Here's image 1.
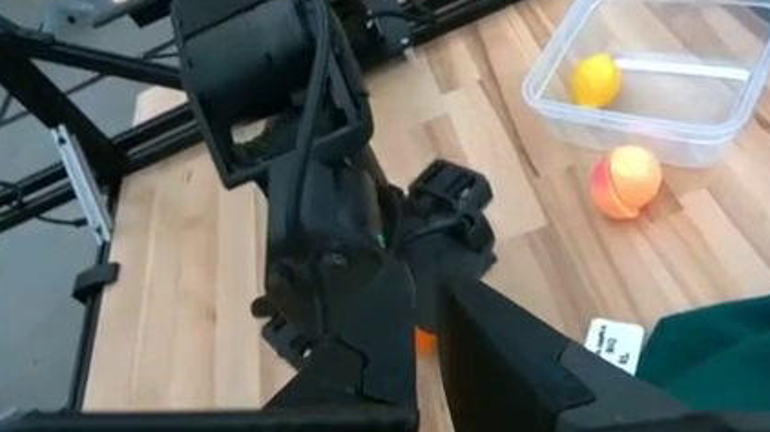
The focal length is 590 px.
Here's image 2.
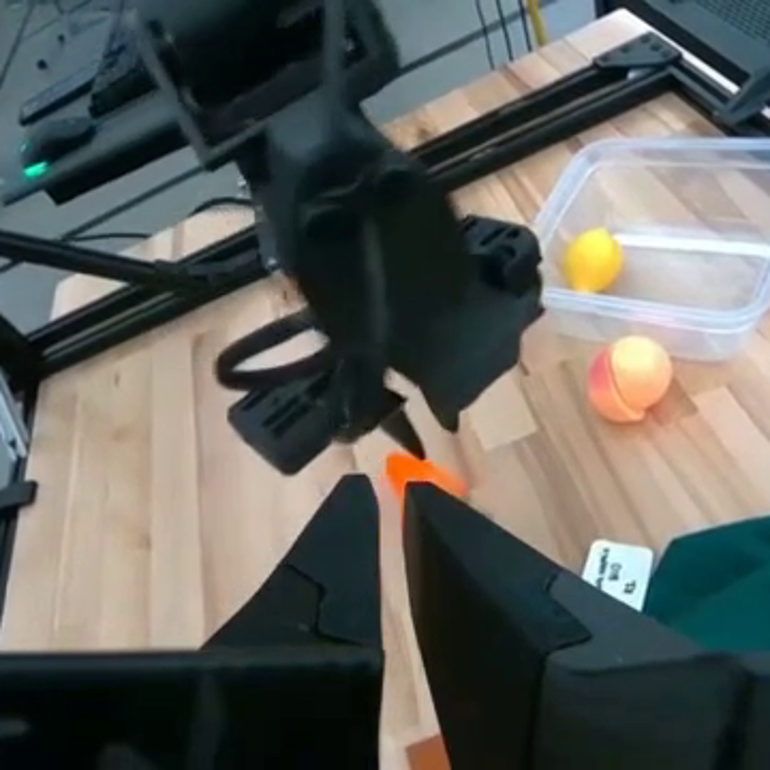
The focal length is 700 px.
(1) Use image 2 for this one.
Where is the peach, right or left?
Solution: right
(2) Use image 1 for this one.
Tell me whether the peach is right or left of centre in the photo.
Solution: right
